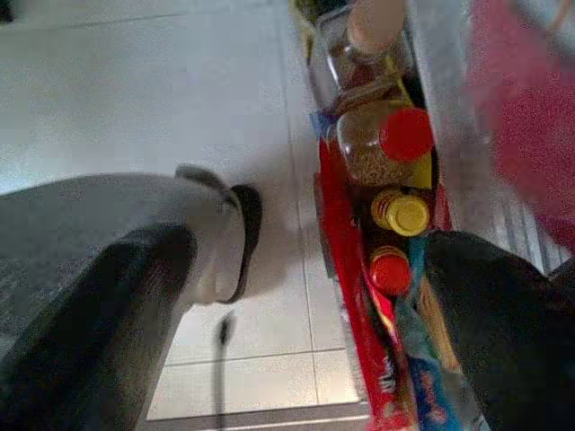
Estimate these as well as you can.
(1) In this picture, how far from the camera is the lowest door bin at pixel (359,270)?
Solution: 351 mm
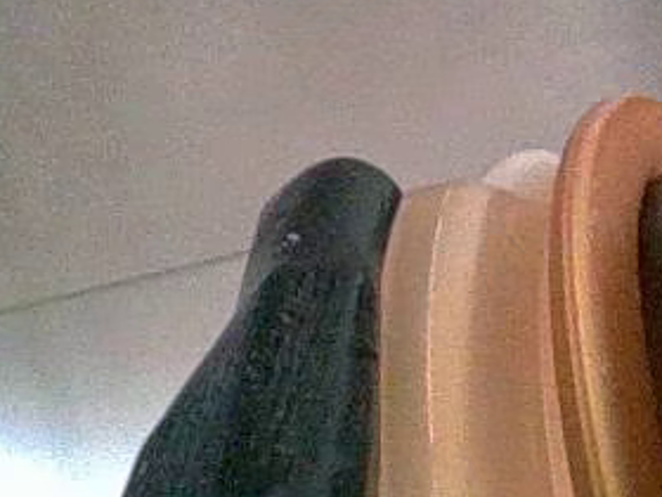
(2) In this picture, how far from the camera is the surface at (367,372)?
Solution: 73 mm
